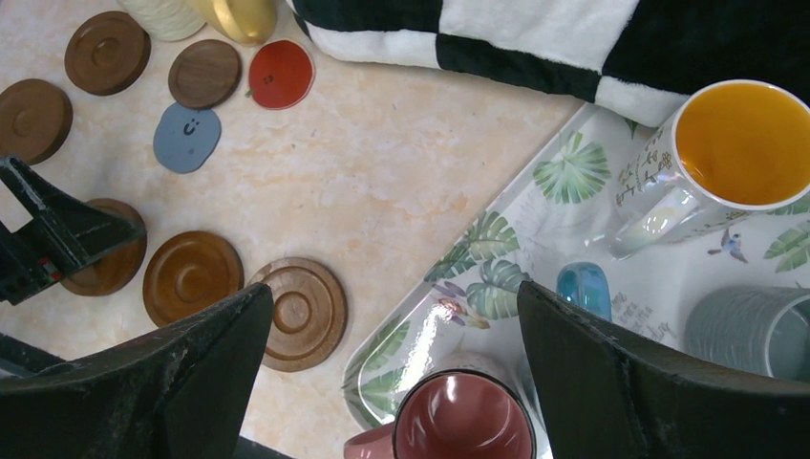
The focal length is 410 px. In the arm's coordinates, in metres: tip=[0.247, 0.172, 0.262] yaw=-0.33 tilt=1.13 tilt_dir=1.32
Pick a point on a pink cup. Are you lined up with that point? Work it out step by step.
Pink cup: at (462, 416)
Where the gripper would land if lowered vertically: (441, 320)
Error right in the picture: about 0.020 m
Error up in the picture: about -0.066 m
Picture right, in the arm's axes = (cos(yaw), sin(yaw)) = (cos(-0.33), sin(-0.33)) = (0.946, -0.324)
Picture up, in the arm's axes = (-sin(yaw), cos(yaw)) = (0.324, 0.946)
Move = error right * picture right + error up * picture up = 0.020 * (0.946, -0.324) + (-0.066) * (0.324, 0.946) = (-0.002, -0.069) m
Goal = tip + move = (0.247, 0.172) + (-0.002, -0.069) = (0.245, 0.103) m
Distance to move = sqrt((-0.002)^2 + (-0.069)^2) = 0.069 m
Lined up (within 0.02 m)? 0.069 >= 0.02, so no
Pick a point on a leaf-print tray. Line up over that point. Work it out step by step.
Leaf-print tray: at (541, 229)
Where the gripper would land if lowered vertically: (441, 320)
Error right in the picture: about 0.095 m
Error up in the picture: about 0.082 m
Picture right, in the arm's axes = (cos(yaw), sin(yaw)) = (cos(-0.33), sin(-0.33)) = (0.946, -0.324)
Picture up, in the arm's axes = (-sin(yaw), cos(yaw)) = (0.324, 0.946)
Move = error right * picture right + error up * picture up = 0.095 * (0.946, -0.324) + 0.082 * (0.324, 0.946) = (0.116, 0.047) m
Goal = tip + move = (0.247, 0.172) + (0.116, 0.047) = (0.363, 0.219) m
Distance to move = sqrt(0.116^2 + 0.047^2) = 0.125 m
Lined up already (within 0.02 m)? 0.125 >= 0.02, so no
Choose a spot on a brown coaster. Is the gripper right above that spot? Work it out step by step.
Brown coaster: at (308, 329)
Where the gripper would land if lowered vertically: (441, 320)
Error right in the picture: about -0.127 m
Error up in the picture: about -0.008 m
Picture right, in the arm's axes = (cos(yaw), sin(yaw)) = (cos(-0.33), sin(-0.33)) = (0.946, -0.324)
Picture up, in the arm's axes = (-sin(yaw), cos(yaw)) = (0.324, 0.946)
Move = error right * picture right + error up * picture up = -0.127 * (0.946, -0.324) + (-0.008) * (0.324, 0.946) = (-0.123, 0.034) m
Goal = tip + move = (0.247, 0.172) + (-0.123, 0.034) = (0.124, 0.206) m
Distance to move = sqrt((-0.123)^2 + 0.034^2) = 0.128 m
Lined up (within 0.02 m)? 0.128 >= 0.02, so no
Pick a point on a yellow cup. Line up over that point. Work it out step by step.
Yellow cup: at (245, 29)
Where the gripper would land if lowered vertically: (441, 320)
Error right in the picture: about -0.199 m
Error up in the picture: about 0.304 m
Picture right, in the arm's axes = (cos(yaw), sin(yaw)) = (cos(-0.33), sin(-0.33)) = (0.946, -0.324)
Picture up, in the arm's axes = (-sin(yaw), cos(yaw)) = (0.324, 0.946)
Move = error right * picture right + error up * picture up = -0.199 * (0.946, -0.324) + 0.304 * (0.324, 0.946) = (-0.090, 0.352) m
Goal = tip + move = (0.247, 0.172) + (-0.090, 0.352) = (0.157, 0.524) m
Distance to move = sqrt((-0.090)^2 + 0.352^2) = 0.363 m
Lined up already (within 0.02 m)? 0.363 >= 0.02, so no
